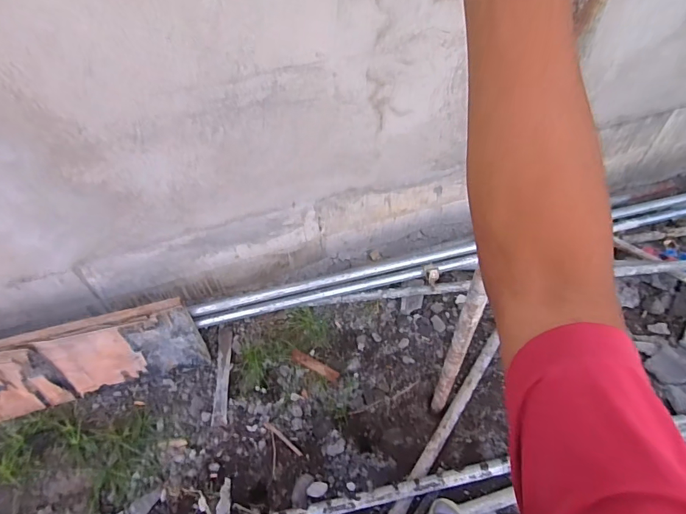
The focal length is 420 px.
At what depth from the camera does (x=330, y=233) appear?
194.5cm

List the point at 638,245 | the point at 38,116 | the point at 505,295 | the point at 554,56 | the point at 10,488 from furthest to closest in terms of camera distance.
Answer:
the point at 638,245 → the point at 10,488 → the point at 38,116 → the point at 505,295 → the point at 554,56

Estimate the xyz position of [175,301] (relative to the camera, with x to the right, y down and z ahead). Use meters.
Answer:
(-0.632, 0.168, 1.570)

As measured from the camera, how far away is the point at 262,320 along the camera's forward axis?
1.997m

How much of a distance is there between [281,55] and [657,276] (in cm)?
197.5

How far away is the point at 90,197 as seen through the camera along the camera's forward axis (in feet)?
4.550

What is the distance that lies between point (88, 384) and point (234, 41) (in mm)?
1410

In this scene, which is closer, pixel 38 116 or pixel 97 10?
pixel 97 10

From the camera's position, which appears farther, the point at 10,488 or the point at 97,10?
the point at 10,488

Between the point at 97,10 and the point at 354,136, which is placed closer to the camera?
the point at 97,10

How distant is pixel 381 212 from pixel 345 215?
18.9 centimetres

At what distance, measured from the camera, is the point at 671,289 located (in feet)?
6.496

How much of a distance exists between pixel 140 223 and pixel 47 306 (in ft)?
1.749

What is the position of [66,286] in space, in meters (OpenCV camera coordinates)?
(-1.079, 0.115, 1.626)

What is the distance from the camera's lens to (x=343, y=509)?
1.350 meters

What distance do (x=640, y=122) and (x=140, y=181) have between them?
2.231 metres

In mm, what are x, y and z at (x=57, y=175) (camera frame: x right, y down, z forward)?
(-885, -252, 1294)

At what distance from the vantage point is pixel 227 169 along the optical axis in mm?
1510

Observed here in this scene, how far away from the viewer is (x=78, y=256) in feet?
5.148

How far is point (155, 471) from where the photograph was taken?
1.623 metres

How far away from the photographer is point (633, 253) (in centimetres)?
201.6

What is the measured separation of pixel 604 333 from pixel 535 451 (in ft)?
0.266

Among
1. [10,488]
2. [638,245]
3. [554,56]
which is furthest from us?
[638,245]
